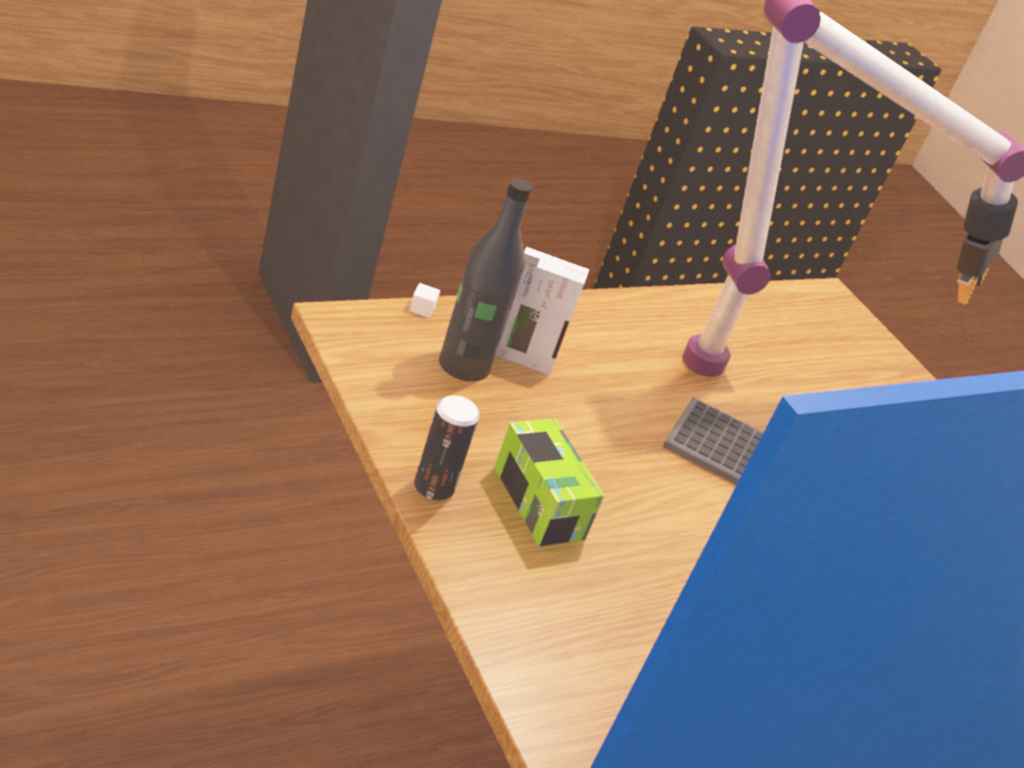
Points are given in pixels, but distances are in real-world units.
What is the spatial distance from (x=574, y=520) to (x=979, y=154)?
0.818 meters

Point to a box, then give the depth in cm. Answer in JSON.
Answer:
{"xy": [541, 311], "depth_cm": 179.2}

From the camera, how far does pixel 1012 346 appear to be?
4.240 meters

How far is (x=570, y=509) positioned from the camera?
60.72 inches

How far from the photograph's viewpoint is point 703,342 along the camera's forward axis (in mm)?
1943

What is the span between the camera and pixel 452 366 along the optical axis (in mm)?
1778

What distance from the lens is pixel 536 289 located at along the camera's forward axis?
1.774m

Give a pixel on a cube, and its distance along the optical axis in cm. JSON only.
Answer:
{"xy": [424, 300], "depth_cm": 186.3}

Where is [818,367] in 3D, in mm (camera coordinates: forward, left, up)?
(2065, -497, 27)

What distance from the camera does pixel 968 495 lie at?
1093mm

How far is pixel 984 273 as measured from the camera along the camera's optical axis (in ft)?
6.628

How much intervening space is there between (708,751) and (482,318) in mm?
704

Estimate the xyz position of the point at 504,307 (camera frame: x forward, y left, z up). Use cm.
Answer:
(171.9, 1.0, 10.3)

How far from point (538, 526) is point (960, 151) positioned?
155.73 inches

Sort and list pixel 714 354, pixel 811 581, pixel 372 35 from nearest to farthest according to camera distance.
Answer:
pixel 811 581, pixel 714 354, pixel 372 35

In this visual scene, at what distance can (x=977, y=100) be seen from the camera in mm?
4881

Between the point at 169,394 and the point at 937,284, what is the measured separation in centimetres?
274.7

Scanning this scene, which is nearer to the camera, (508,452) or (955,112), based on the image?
(508,452)

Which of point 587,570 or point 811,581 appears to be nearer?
point 811,581
